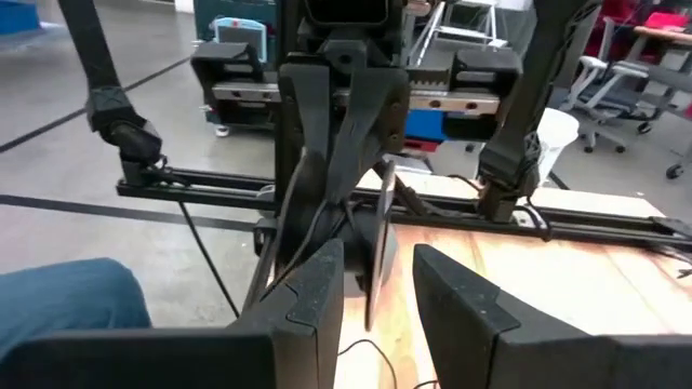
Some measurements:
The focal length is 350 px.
Between the point at x=535, y=240 and the point at x=205, y=232, which is further from where the shot was taken? -> The point at x=205, y=232
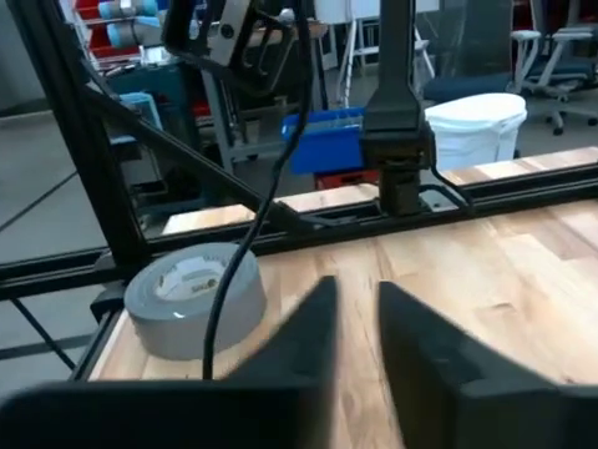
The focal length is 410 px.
Between the point at x=42, y=306 and the point at x=35, y=56, which is further from where the shot was taken? -> The point at x=42, y=306
